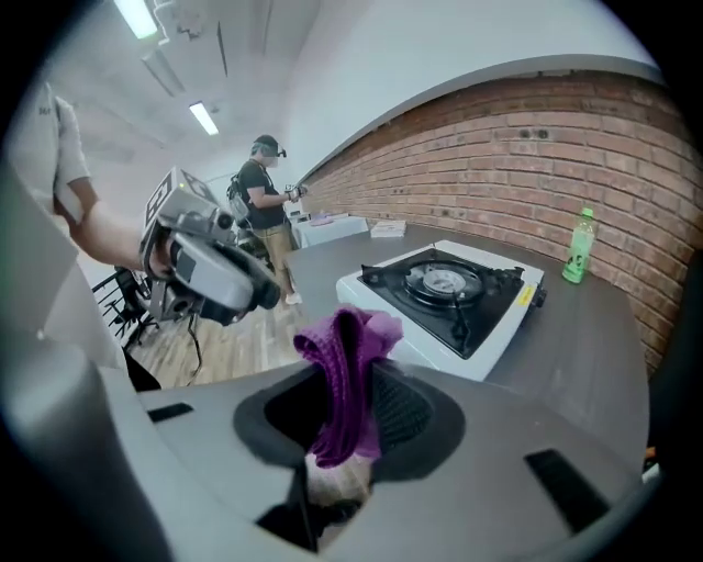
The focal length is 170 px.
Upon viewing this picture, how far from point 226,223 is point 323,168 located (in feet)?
7.889

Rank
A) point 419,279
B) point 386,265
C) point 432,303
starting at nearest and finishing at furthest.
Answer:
point 432,303 → point 419,279 → point 386,265

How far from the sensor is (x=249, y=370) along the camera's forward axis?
1067 mm

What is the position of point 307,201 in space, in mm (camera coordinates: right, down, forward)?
(-949, -1720, 3444)

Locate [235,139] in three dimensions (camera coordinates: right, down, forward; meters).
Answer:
(-2.825, -3.439, 2.894)

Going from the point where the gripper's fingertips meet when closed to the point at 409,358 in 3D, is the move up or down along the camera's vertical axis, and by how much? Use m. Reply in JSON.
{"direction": "down", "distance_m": 0.033}

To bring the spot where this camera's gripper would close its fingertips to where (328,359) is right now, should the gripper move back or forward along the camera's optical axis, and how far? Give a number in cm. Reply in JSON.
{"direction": "back", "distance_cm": 2.1}

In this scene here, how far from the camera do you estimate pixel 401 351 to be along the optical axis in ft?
0.565

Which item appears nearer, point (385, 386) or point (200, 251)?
point (385, 386)

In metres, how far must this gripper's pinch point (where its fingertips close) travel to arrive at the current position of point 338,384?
0.022

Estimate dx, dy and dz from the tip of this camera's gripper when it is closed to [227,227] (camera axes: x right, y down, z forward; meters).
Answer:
(-0.130, -0.110, 0.052)

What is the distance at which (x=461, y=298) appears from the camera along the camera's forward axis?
8.03 inches

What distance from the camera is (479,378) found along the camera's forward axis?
110 millimetres

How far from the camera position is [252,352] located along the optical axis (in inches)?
48.18

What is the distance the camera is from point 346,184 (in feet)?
5.416

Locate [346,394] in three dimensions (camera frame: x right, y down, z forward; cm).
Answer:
(-0.2, 7.0, 8.7)

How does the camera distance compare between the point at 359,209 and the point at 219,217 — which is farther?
the point at 359,209

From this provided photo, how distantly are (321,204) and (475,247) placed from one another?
2551mm

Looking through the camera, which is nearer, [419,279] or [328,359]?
[328,359]

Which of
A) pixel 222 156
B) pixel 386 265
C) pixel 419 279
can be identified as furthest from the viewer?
pixel 222 156

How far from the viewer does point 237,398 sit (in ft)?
0.168

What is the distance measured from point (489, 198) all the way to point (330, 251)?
2.472 ft

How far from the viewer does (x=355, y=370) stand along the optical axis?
0.092 m

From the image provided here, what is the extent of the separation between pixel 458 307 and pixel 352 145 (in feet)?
5.509

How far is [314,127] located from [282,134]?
9.032 feet

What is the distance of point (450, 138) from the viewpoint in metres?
0.575

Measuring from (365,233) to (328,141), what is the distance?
121.2 cm
